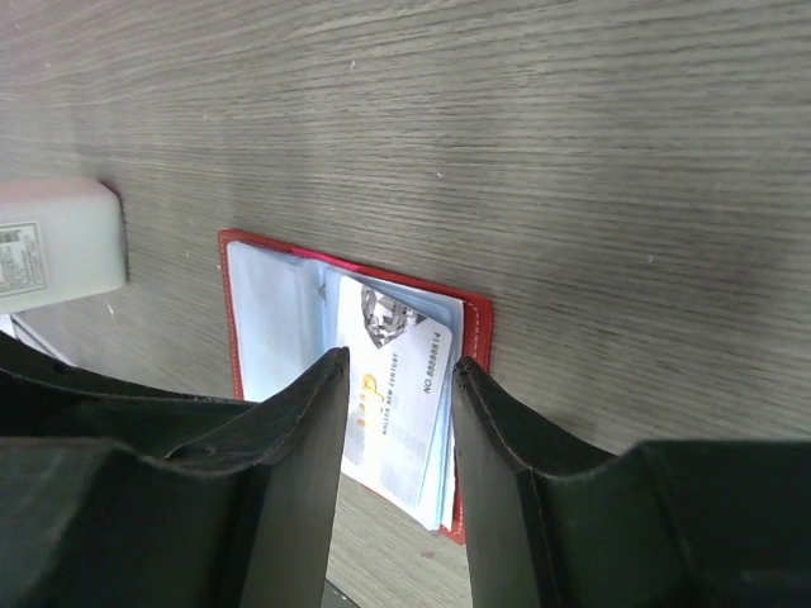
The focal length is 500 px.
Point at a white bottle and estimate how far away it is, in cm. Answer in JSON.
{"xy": [63, 250], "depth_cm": 31.8}
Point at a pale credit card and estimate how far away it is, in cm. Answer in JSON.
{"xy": [398, 347], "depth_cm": 18.5}
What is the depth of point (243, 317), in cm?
25.1
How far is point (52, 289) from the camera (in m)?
0.324
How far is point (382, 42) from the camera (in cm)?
16.4
